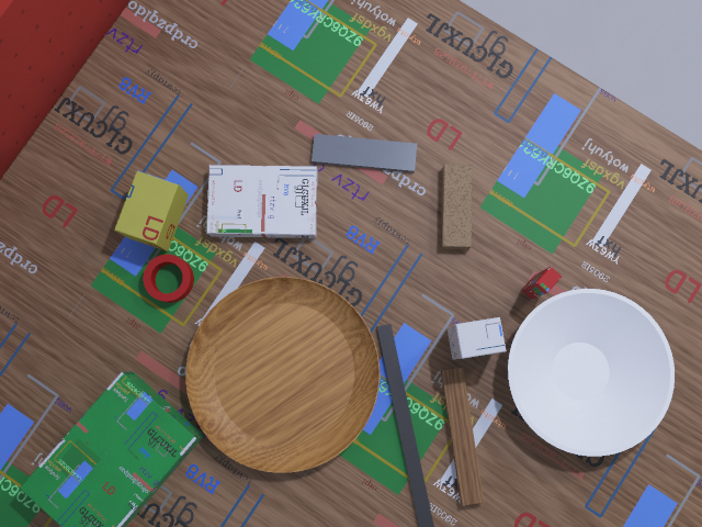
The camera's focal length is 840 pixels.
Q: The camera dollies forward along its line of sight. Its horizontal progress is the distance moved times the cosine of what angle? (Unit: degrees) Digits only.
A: 83
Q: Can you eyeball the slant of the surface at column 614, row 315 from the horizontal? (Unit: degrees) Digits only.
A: 41
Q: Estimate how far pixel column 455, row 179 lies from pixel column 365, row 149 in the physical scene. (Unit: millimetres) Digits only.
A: 98
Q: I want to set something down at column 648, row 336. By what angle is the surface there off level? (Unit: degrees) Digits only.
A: 42
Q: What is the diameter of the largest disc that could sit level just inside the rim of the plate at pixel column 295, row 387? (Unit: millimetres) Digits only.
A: 189
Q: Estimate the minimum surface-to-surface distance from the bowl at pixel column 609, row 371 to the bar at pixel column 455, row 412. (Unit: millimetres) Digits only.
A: 47
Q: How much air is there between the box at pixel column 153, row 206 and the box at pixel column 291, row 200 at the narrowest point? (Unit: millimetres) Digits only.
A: 23
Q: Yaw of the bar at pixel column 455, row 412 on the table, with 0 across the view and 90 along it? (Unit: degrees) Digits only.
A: 82
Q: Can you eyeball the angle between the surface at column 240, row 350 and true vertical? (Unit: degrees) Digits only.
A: 90
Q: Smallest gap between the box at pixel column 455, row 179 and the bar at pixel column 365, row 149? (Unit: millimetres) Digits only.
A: 29
